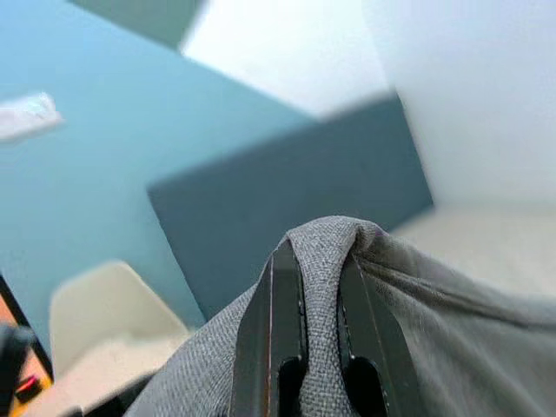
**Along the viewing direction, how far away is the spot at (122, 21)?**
~93.5 centimetres.

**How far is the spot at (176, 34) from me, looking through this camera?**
~97.5 centimetres.

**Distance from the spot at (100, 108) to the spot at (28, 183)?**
~26.4 centimetres.

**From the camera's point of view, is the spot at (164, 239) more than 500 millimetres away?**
Yes.

